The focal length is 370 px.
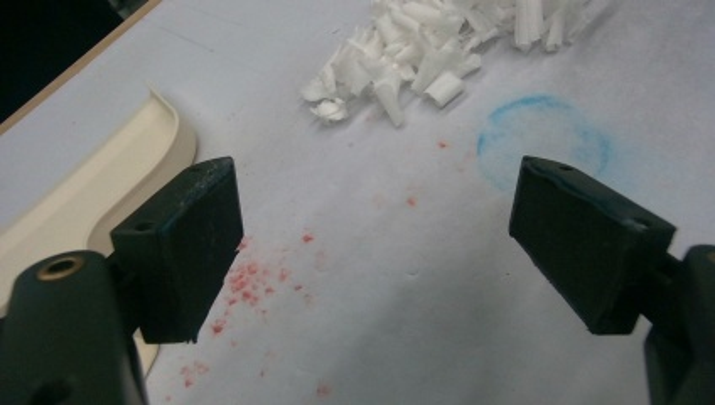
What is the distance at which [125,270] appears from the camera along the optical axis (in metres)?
0.072

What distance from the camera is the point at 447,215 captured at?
0.138 meters

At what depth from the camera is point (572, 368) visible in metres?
0.102

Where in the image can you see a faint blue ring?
(543, 134)

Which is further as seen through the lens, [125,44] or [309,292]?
[125,44]

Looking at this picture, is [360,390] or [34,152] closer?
[360,390]

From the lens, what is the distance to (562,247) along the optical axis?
84 millimetres

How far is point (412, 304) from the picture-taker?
126mm

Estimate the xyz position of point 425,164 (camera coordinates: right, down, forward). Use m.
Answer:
(0.028, -0.016, 0.153)

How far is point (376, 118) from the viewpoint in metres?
0.176

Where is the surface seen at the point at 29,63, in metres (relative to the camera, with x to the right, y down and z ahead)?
(-1.179, -0.501, 1.307)

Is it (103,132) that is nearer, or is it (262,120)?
(262,120)

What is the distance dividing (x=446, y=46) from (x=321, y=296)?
127 mm

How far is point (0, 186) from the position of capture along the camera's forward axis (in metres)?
0.274

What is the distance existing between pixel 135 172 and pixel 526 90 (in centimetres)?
21.8

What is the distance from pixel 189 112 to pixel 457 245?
0.195 m

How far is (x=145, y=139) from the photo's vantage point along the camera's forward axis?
0.234 m

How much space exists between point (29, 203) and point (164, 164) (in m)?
0.140
